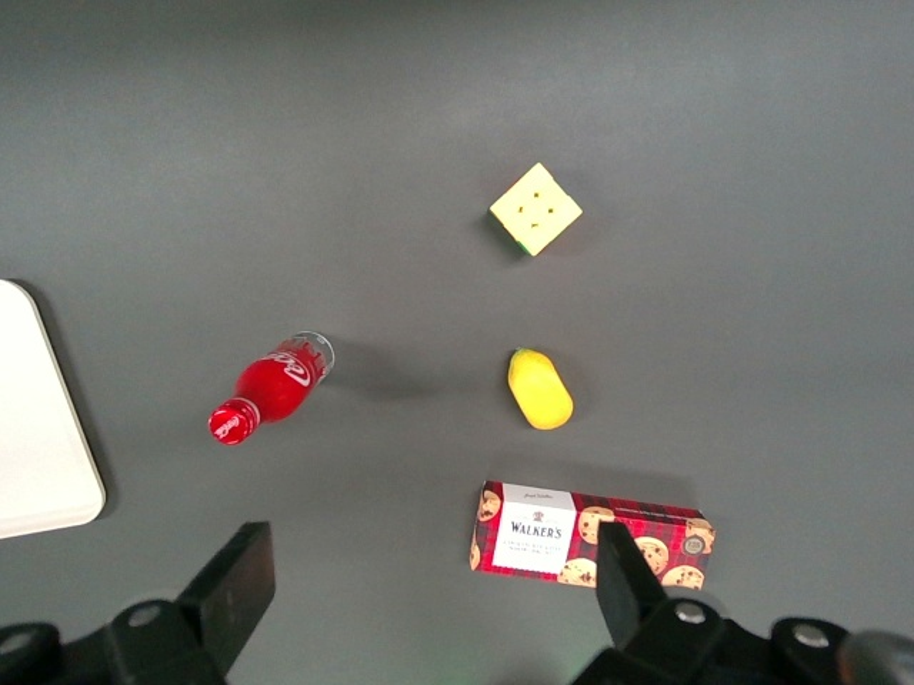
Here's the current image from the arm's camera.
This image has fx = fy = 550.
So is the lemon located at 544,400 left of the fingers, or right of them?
Right.
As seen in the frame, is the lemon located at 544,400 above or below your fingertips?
Above.
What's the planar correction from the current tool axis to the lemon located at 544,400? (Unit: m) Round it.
0.08 metres to the right and 0.05 metres down.
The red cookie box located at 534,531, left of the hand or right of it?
Right.
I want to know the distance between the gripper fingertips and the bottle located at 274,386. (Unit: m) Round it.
0.31 metres.
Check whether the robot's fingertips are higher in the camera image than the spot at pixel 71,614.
Yes.
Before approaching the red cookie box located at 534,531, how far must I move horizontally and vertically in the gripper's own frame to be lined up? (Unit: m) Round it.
0.08 metres to the right and 0.18 metres down.
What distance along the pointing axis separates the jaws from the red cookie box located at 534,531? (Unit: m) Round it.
0.37 metres.
